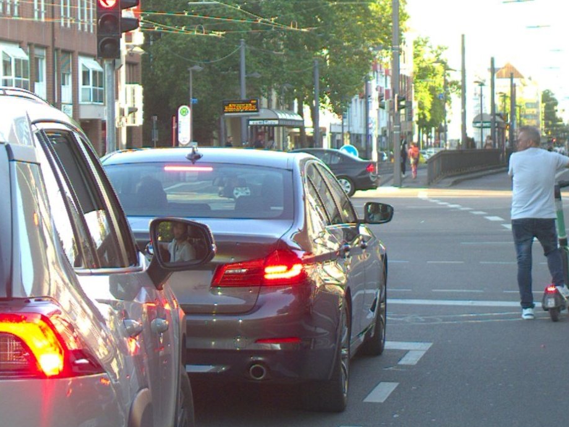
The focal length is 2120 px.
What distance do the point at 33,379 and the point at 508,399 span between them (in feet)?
29.0

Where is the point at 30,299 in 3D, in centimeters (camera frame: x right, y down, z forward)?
(-51, 17, 428)

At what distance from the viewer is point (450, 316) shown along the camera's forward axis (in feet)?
60.3

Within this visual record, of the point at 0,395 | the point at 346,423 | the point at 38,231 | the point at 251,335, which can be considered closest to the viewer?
the point at 0,395

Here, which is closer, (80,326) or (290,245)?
(80,326)

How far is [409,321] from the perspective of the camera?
17.8 meters

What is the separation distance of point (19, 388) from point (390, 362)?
10.6 m

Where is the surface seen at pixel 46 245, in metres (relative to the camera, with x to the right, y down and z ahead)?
(-0.51, 0.07, 4.54)

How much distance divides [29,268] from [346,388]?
7127 mm

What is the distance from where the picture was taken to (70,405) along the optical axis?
4.40m

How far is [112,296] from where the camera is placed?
5.38m

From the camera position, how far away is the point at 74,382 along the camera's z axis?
4462 millimetres

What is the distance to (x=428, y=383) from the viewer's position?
1369 cm

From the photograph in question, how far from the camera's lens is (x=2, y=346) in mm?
4260

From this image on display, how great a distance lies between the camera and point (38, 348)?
438 centimetres

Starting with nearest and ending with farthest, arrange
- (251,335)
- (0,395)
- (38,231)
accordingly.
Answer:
1. (0,395)
2. (38,231)
3. (251,335)

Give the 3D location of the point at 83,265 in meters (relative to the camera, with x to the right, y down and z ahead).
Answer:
(-0.49, 0.12, 5.16)

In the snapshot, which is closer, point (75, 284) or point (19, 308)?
point (19, 308)

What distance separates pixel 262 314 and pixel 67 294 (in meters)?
6.44

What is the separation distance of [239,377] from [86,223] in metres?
5.49

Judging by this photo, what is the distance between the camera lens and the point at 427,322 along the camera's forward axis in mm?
17829

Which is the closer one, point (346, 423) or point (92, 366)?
point (92, 366)

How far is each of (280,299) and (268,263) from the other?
193 millimetres
